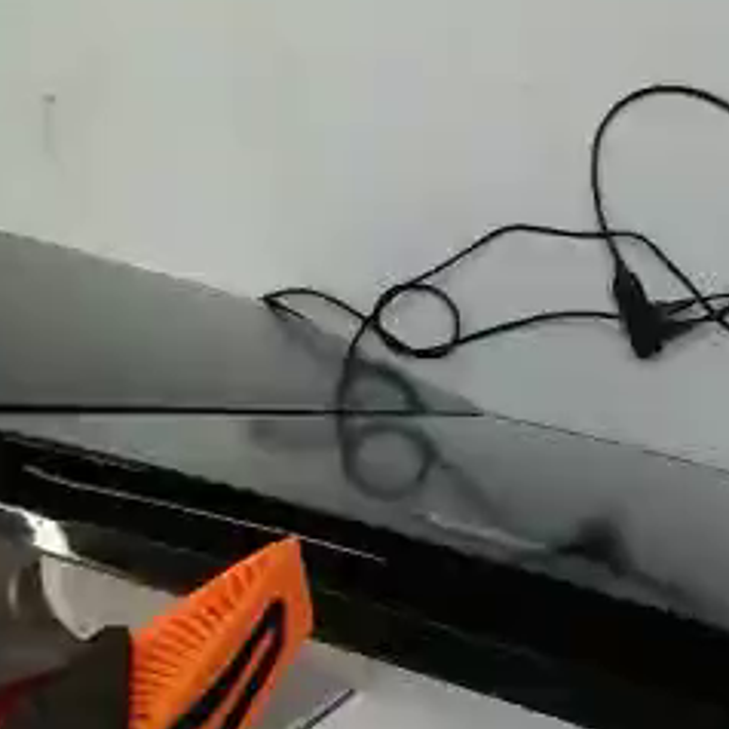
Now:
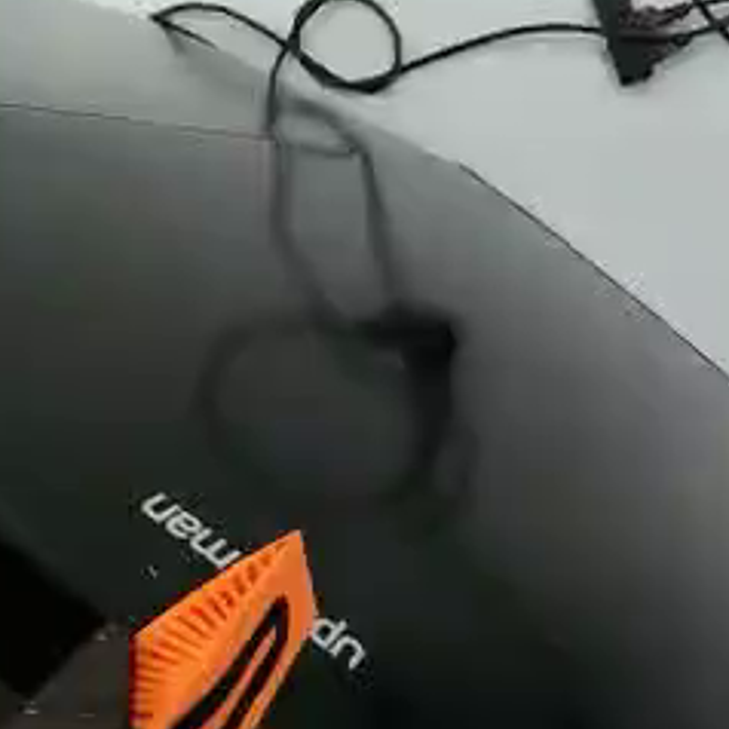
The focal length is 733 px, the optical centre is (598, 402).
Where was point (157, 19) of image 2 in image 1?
[266, 300]
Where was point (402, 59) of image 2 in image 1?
[460, 334]
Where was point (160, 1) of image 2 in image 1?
[270, 288]
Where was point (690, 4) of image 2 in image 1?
[693, 299]
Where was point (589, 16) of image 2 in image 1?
[612, 307]
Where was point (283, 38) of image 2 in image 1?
[365, 315]
